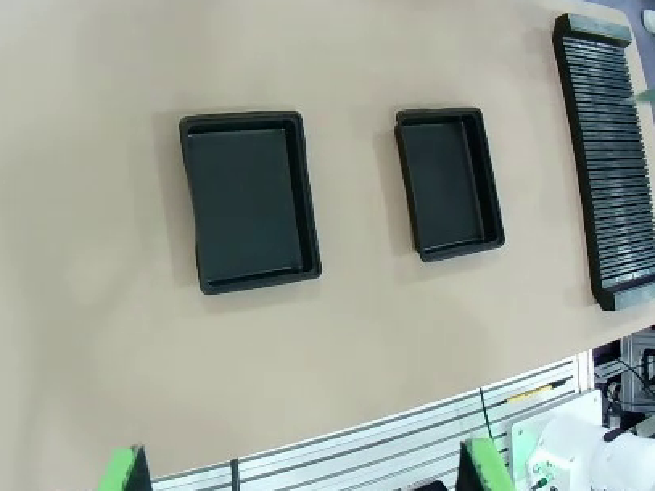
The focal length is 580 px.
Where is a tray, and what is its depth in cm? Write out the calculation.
Position in the image: (245, 160)
Endpoints: (194, 206), (309, 191)
Apparent size = sqrt((309 - 194)^2 + (206 - 191)^2) = 116 px
Real size: about 12.9 cm
Distance from the camera = focal length * real size / apparent size = 580 * 12.9 / 116 = 64.5 cm
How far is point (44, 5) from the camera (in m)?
0.551
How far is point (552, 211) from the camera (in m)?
0.824
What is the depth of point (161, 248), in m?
0.606
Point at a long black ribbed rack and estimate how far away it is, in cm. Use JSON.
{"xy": [628, 277], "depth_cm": 86.5}
